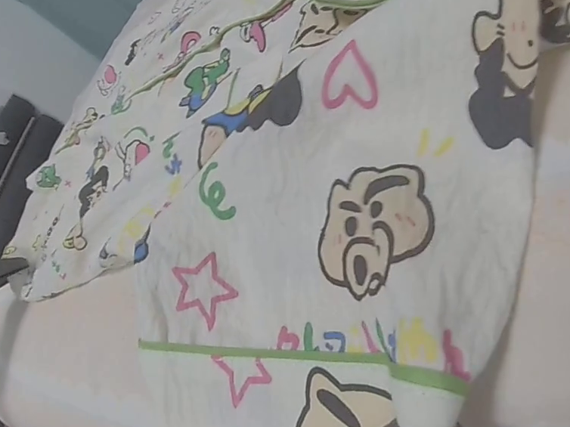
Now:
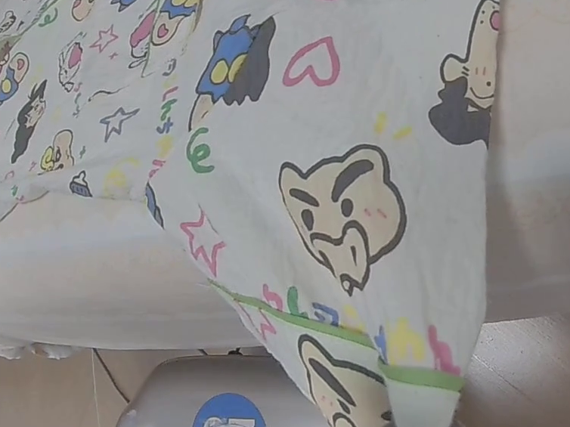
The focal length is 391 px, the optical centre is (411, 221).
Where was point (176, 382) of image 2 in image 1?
out of view
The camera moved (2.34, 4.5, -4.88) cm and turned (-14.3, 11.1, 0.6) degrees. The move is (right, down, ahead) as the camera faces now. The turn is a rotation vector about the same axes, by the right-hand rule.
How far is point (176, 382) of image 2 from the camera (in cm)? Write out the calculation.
Match in image 1: out of view, so can't triangulate
Depth ≈ 36.8 cm
